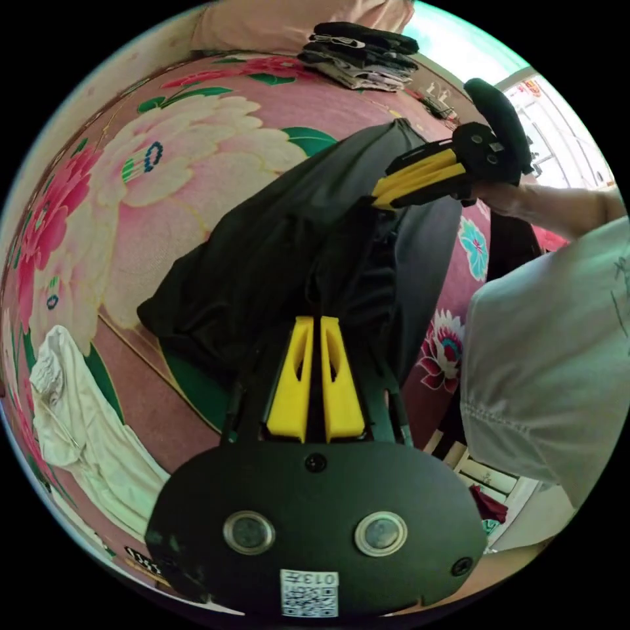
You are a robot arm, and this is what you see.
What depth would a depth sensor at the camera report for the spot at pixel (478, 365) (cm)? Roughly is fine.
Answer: 20 cm
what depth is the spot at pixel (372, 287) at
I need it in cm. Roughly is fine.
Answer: 22 cm
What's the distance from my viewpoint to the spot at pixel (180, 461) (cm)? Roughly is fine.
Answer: 15 cm
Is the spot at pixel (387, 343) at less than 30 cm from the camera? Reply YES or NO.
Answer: YES
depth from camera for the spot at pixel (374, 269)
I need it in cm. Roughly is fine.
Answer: 22 cm
